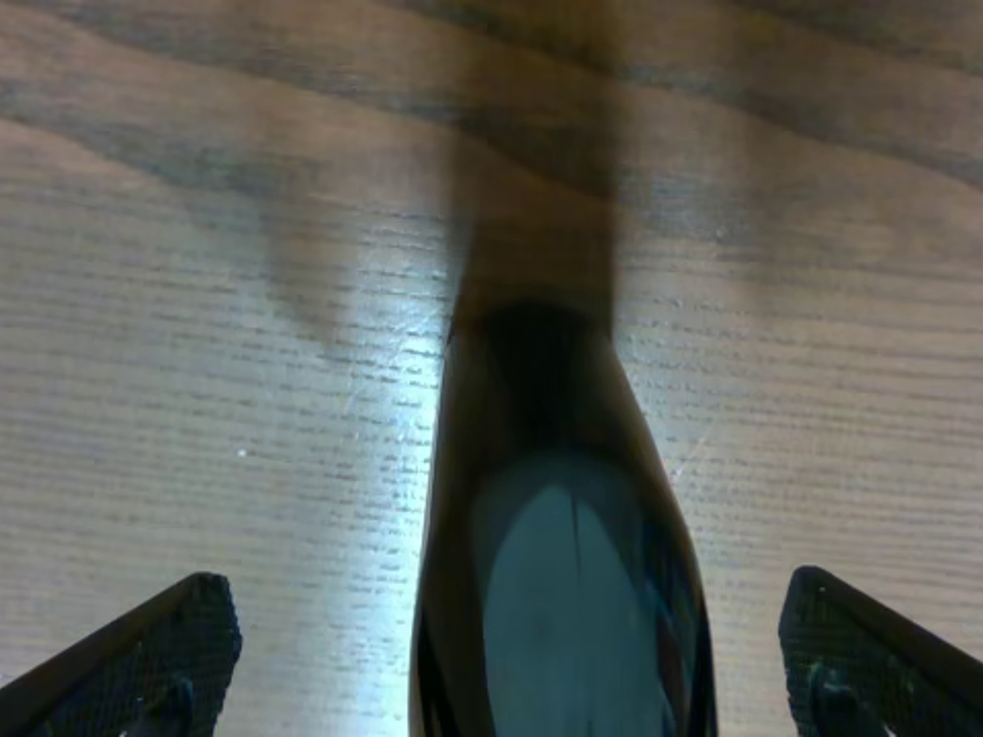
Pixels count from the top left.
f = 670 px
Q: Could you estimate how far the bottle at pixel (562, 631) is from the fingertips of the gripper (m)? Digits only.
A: 0.035
